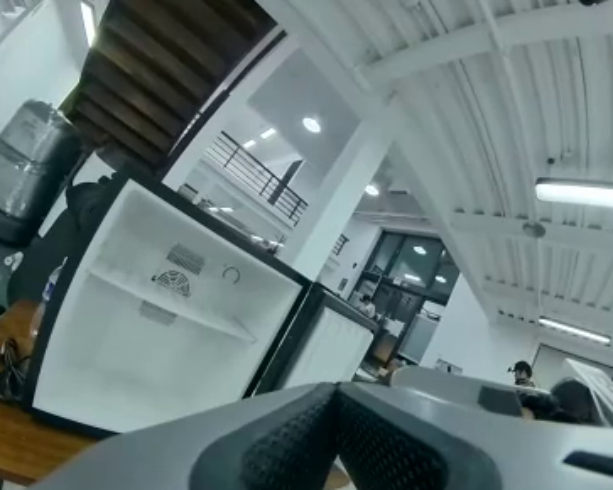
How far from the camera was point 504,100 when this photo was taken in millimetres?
1300

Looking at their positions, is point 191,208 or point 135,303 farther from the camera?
point 135,303

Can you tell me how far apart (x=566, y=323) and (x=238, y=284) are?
486.4cm

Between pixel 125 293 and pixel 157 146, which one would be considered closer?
pixel 125 293

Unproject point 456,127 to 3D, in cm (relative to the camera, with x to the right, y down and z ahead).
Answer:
(117.5, -96.8, 175.7)

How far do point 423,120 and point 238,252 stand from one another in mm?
2108

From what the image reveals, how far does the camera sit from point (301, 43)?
1527 mm

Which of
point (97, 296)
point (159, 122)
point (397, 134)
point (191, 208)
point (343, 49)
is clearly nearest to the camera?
point (191, 208)

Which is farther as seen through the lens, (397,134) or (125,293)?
(397,134)

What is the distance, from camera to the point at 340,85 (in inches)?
68.37

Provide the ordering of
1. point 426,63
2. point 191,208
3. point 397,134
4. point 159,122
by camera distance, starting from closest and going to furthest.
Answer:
point 191,208, point 426,63, point 397,134, point 159,122

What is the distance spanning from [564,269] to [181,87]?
4538mm

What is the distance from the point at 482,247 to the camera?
2.994 m

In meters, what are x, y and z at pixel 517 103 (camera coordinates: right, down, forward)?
(1.164, -0.836, 1.077)

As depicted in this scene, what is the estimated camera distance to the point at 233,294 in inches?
26.15

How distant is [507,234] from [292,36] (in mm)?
2678

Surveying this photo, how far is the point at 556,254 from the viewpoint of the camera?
2.100 meters

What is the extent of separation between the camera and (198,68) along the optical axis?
188.5cm

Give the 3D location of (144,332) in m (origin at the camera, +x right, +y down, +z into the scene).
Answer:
(-0.395, 0.202, 0.549)

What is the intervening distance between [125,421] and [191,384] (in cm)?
20.1

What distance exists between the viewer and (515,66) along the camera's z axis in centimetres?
106.2

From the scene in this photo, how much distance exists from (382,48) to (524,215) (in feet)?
6.712

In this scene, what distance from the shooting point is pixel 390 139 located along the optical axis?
74.28 inches
